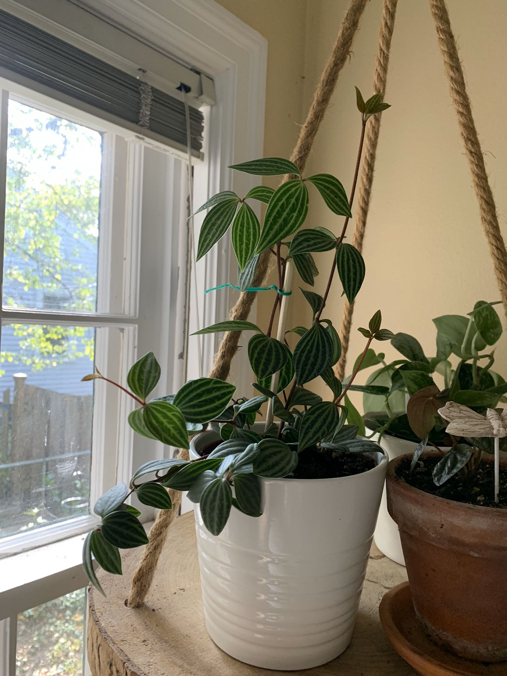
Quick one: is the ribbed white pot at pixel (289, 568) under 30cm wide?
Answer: Yes
